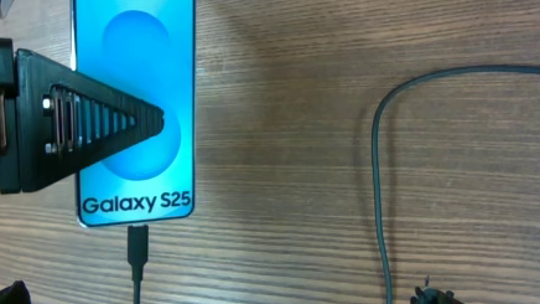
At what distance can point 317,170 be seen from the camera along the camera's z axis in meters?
0.305

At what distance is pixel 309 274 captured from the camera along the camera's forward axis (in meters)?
0.309

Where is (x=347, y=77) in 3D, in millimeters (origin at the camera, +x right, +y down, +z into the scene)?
(54, -53, 297)

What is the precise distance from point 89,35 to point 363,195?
20.8 cm

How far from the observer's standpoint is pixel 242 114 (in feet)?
1.049

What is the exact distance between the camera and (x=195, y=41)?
232 millimetres

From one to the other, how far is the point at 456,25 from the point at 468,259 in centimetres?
15.4

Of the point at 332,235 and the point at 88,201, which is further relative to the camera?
the point at 332,235

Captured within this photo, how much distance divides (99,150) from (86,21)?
2.67 inches

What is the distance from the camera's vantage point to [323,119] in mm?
303

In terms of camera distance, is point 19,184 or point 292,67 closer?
point 19,184

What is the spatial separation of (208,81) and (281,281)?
170mm

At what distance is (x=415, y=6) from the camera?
0.284 metres

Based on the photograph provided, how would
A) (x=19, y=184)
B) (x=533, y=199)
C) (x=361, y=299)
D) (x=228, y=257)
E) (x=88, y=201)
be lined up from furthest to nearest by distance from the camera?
(x=228, y=257)
(x=361, y=299)
(x=533, y=199)
(x=88, y=201)
(x=19, y=184)

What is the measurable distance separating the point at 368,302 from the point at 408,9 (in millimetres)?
207

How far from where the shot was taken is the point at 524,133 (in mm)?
269

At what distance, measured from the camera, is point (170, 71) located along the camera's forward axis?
226 mm

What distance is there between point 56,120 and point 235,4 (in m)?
0.187

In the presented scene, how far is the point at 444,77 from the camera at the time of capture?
28.1 centimetres

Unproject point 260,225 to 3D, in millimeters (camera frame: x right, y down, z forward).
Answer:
(-8, 58, 319)

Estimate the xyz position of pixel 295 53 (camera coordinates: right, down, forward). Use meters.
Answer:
(0.018, -0.073, 0.307)

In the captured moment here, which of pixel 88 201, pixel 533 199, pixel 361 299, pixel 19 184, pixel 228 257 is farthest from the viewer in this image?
pixel 228 257

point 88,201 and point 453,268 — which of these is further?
point 453,268
